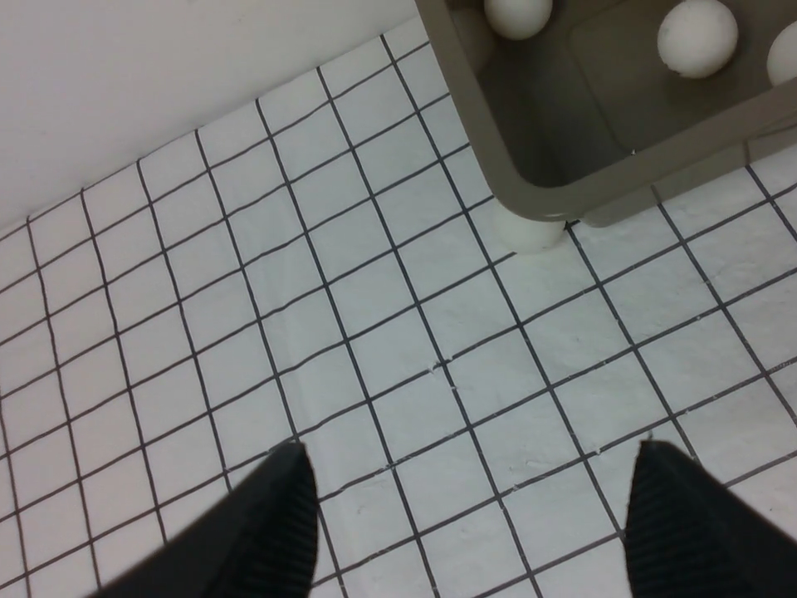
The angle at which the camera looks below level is 61 deg.
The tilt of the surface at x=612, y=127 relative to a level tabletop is 1 deg.
